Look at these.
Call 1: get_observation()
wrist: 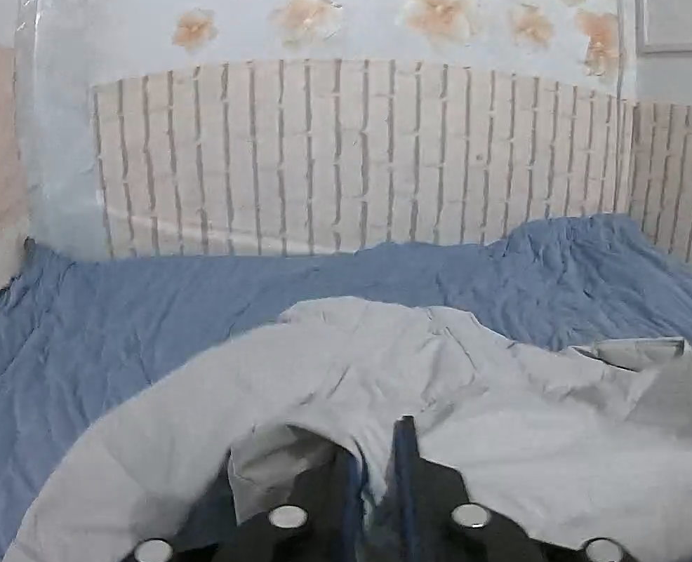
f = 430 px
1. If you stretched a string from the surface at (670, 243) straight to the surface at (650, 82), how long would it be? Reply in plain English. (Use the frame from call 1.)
From the surface at (670, 243) to the surface at (650, 82) it is 0.67 meters.
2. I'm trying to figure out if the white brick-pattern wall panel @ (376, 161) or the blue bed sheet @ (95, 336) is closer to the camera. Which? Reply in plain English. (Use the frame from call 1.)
Looking at the white brick-pattern wall panel @ (376, 161) and the blue bed sheet @ (95, 336), the camera sits closer to the blue bed sheet.
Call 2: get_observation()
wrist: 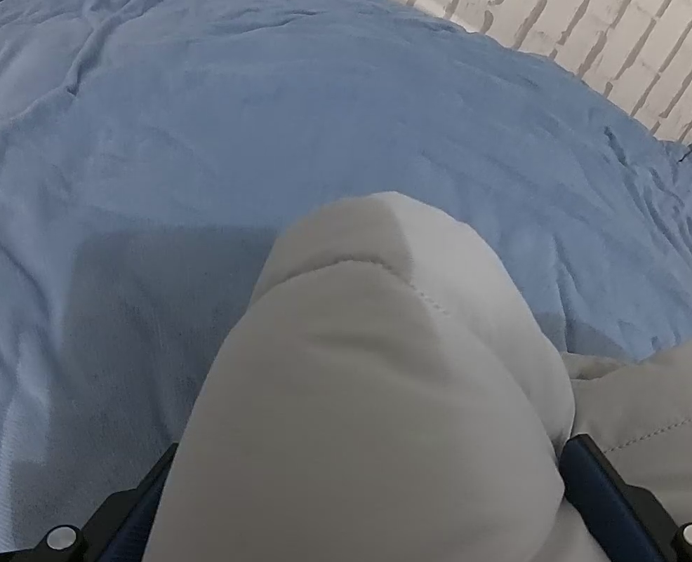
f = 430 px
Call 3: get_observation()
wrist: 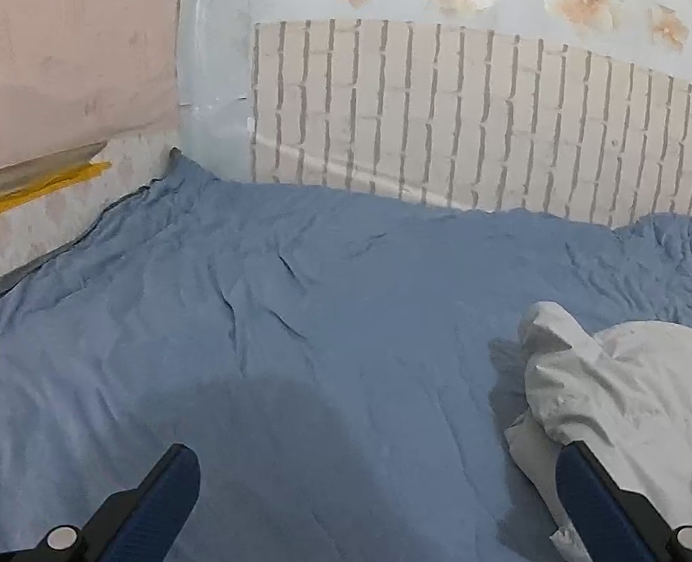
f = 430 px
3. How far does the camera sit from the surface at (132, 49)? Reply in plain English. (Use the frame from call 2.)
The surface at (132, 49) has a depth from the camera of 0.32 meters.
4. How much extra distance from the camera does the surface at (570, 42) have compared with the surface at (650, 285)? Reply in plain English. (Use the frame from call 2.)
Taking the surface at (650, 285) as the reference, the surface at (570, 42) is farther away by 0.36 meters.
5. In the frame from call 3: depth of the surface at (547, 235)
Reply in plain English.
The camera is separated from the surface at (547, 235) by 1.11 meters.
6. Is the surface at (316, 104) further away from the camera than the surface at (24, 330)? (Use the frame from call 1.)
yep
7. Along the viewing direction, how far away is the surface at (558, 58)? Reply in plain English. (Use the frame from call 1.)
From the look of it, the surface at (558, 58) is 1.31 meters from the camera.
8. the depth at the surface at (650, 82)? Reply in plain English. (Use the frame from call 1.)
The surface at (650, 82) appears at a camera distance of 1.31 meters.
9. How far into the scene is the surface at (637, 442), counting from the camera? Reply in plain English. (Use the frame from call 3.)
The camera is separated from the surface at (637, 442) by 0.27 meters.
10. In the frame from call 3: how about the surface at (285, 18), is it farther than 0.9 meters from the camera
yep
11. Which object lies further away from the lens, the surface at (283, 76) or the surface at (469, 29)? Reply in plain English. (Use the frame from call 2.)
Comparing the surface at (283, 76) with the surface at (469, 29), the object at greater depth is the surface at (469, 29).
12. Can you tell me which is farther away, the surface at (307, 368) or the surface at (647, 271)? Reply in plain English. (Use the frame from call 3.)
Between the surface at (647, 271) and the surface at (307, 368), the one that lies farther from the camera is the surface at (647, 271).
